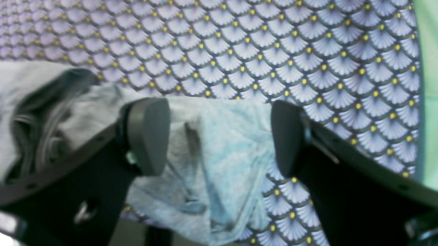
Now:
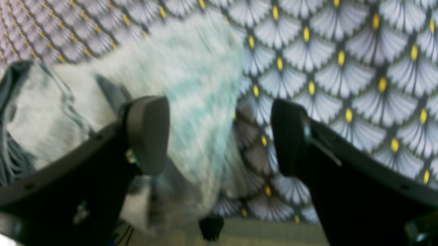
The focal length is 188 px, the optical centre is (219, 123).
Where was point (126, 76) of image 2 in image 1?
[201, 127]
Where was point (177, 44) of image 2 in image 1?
[241, 117]
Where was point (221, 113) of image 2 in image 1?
[259, 170]
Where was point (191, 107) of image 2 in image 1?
[240, 160]
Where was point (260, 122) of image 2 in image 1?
[277, 179]
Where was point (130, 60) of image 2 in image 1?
[206, 117]
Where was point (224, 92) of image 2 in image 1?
[264, 157]
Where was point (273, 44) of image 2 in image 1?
hidden
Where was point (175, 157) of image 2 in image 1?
[221, 192]
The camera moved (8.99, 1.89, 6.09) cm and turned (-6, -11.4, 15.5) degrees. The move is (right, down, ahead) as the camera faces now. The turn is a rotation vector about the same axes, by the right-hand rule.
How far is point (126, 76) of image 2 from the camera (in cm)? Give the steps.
In image 1: (201, 127)
Lens distortion: small
Corrected for the turn = (201, 127) rotated by (6, 11.4, -15.5) degrees = (237, 107)
Parallax in x = 237 − 126 = 111 px
Pixels from centre = 237 − 219 = 18 px
Depth = (focal length × move right − pixels from centre × move ahead) ÷ parallax = (188 × 8.99 − 18 × 6.09) ÷ 111 = (1690.12 − 109.62) ÷ 111 = 1580.5 ÷ 111 = 14.2 cm
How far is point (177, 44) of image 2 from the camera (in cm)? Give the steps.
In image 1: (241, 117)
Lens distortion: small
Corrected for the turn = (241, 117) rotated by (6, 11.4, -15.5) degrees = (275, 85)
Parallax in x = 275 − 177 = 98 px
Pixels from centre = 275 − 219 = 56 px
Depth = (focal length × move right − pixels from centre × move ahead) ÷ parallax = (188 × 8.99 − 56 × 6.09) ÷ 98 = (1690.12 − 341.04) ÷ 98 = 1349.08 ÷ 98 = 13.8 cm
